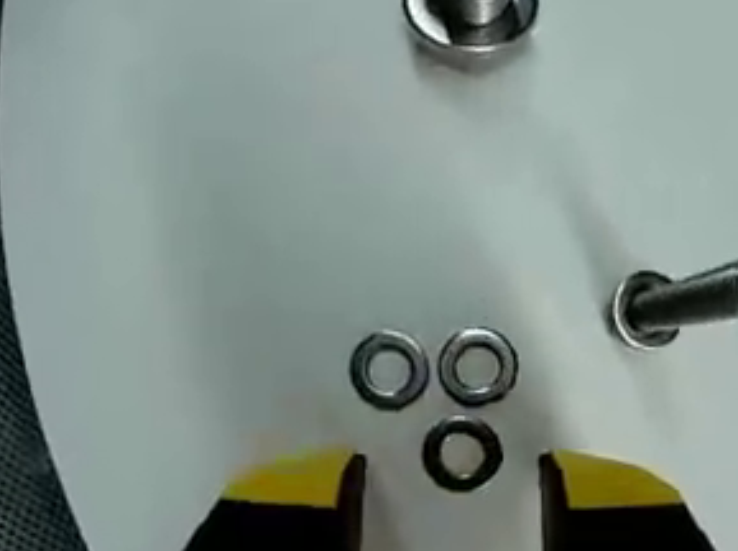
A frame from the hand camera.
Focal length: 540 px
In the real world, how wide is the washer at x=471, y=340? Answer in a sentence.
Edge to edge, the washer at x=471, y=340 spans 2.0 centimeters.
